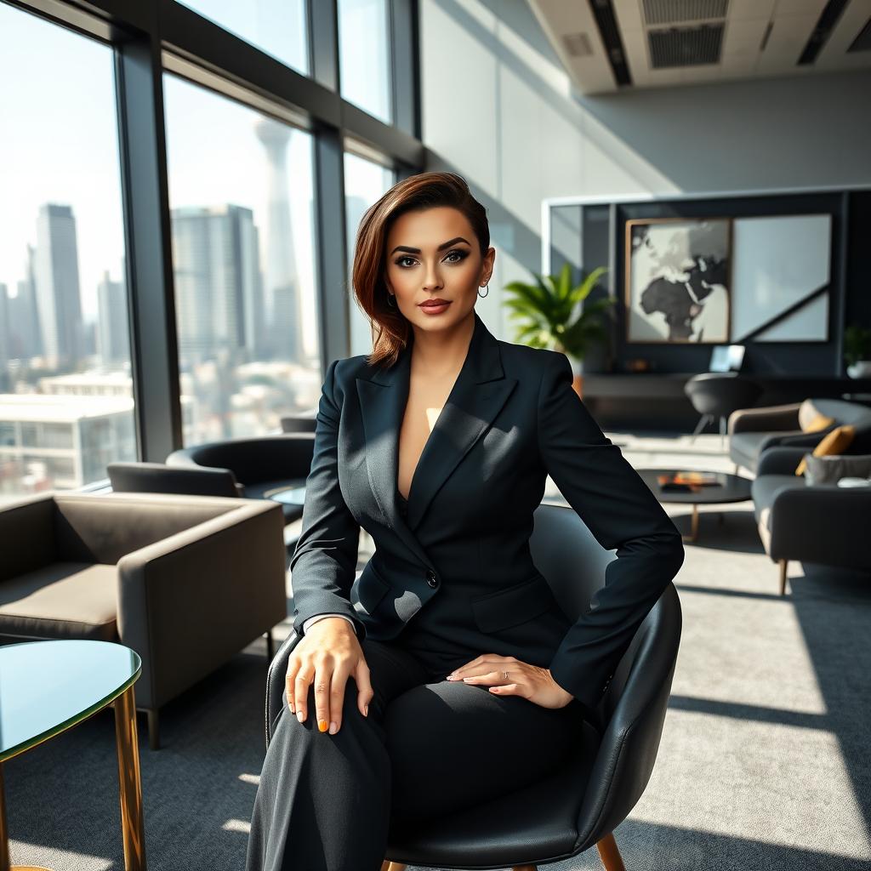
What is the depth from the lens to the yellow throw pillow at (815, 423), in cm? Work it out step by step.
Opposite edges: (801, 425), (834, 420)
Physical span across the line of sight ≈ 22.7 cm
Span in pixels = √((834 − 801)² + (425 − 420)²) = 33 px
Focal length ≈ 850 px
Distance = focal length × physical span / span in pixels = 850 × 22.7 / 33 = 584.7 cm
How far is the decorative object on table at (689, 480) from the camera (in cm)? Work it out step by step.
Opposite edges: (657, 481), (722, 484)
Physical span across the line of sight ≈ 38.5 cm
Span in pixels = √((722 − 657)² + (484 − 481)²) = 65 px
Distance = focal length × physical span / span in pixels = 850 × 38.5 / 65 = 503.5 cm
